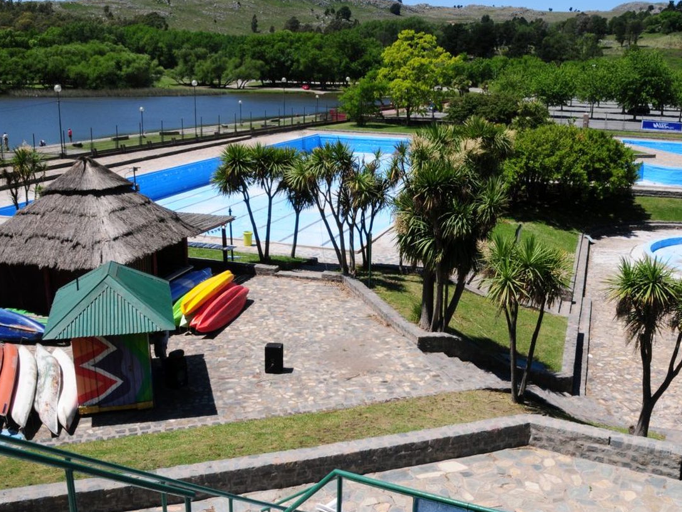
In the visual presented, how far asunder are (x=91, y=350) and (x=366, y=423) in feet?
17.0

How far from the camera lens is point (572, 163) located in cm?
3358

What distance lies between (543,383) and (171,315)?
30.8 feet

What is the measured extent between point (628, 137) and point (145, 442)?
2244 inches

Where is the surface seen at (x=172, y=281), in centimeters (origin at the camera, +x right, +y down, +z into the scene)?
(-477, 73, 1989)

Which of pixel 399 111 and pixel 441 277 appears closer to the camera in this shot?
pixel 441 277

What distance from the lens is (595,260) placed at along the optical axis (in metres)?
29.9

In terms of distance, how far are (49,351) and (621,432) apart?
40.6 feet

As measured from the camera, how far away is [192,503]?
10.4 metres

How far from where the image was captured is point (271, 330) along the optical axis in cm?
1754

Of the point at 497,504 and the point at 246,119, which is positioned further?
the point at 246,119

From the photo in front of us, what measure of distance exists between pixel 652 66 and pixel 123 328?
71503mm

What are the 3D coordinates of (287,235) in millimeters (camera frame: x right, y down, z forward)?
(-2368, -886, 30679)

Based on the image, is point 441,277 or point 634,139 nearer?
point 441,277

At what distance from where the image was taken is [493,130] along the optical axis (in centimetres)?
2403

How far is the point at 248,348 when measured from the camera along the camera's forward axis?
53.8ft

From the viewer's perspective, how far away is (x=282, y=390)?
46.8 feet

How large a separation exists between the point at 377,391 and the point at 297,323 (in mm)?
4345

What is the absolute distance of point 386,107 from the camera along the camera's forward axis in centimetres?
7368

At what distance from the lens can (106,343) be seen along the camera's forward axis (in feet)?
41.9

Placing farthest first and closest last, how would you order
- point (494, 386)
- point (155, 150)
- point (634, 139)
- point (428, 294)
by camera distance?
point (634, 139)
point (155, 150)
point (428, 294)
point (494, 386)

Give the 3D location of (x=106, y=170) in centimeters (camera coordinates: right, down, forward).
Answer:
(-650, -239, 1961)

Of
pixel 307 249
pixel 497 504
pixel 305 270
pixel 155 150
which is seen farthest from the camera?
pixel 155 150
